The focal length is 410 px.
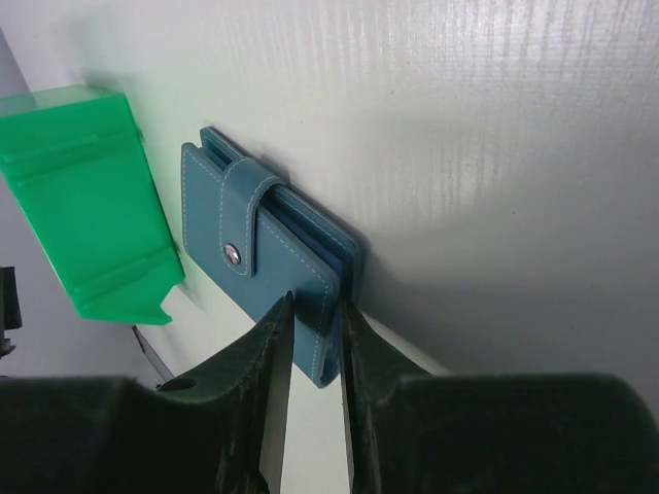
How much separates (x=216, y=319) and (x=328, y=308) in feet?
0.665

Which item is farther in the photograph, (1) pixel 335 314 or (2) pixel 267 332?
(1) pixel 335 314

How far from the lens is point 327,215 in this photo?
0.468 feet

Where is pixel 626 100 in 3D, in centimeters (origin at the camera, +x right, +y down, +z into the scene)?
(4.8, -2.4, 6.5)

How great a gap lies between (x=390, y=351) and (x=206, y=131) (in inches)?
5.25

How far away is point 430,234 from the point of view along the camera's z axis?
11.0cm

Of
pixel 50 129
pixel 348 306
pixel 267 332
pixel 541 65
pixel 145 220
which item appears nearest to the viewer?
pixel 541 65

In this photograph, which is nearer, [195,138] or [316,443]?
[195,138]

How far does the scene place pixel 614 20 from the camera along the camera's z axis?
0.062 meters

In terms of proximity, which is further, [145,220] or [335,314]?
[145,220]

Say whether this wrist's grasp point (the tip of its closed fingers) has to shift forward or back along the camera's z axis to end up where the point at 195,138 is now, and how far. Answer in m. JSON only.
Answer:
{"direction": "forward", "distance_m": 0.053}

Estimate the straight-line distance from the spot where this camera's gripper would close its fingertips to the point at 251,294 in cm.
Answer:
4.0

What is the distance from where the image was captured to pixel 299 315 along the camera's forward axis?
0.494 feet

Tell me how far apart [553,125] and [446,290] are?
0.175 ft

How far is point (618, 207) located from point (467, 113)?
3.5 centimetres

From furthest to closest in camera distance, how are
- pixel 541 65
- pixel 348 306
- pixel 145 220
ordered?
pixel 145 220
pixel 348 306
pixel 541 65

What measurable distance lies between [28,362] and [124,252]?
0.651 metres

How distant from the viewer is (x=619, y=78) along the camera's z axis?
0.065m

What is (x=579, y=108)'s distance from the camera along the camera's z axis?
0.232 feet

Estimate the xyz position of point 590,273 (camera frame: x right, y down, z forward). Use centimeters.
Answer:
(5.3, 0.5, 8.1)

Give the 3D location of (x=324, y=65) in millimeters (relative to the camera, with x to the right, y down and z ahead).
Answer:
(-2, -52, 114)

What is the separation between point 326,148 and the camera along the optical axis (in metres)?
0.128

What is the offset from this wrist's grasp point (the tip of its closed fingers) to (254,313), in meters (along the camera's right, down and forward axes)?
(-0.029, 0.009, 0.033)

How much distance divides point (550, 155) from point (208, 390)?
0.251 feet

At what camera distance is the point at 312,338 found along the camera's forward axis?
0.488 feet

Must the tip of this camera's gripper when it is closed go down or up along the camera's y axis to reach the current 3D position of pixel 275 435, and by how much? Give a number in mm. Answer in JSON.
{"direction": "down", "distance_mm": 32}

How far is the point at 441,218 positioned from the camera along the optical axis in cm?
10.5
